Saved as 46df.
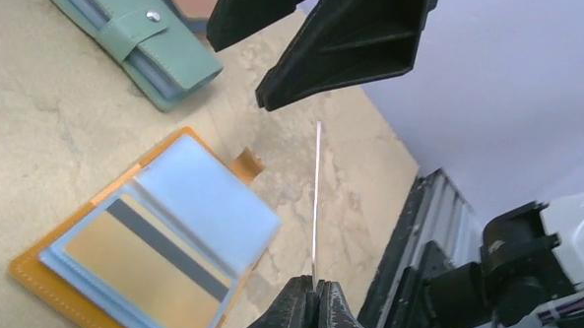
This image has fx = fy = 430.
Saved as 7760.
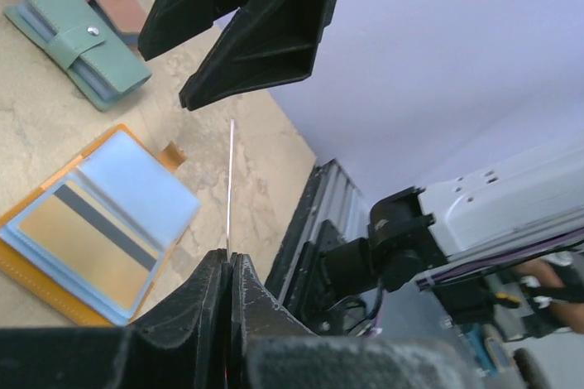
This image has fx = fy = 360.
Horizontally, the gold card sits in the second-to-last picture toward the left.
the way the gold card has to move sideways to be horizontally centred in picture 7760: right.
